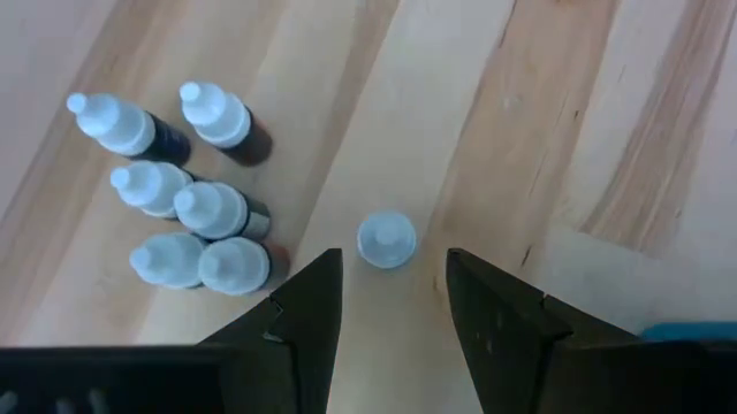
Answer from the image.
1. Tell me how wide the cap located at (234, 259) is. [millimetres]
21
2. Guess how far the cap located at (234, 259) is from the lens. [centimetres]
10.9
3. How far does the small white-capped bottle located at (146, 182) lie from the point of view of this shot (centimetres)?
11.0
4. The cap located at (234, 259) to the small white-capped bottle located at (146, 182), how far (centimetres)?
3.5
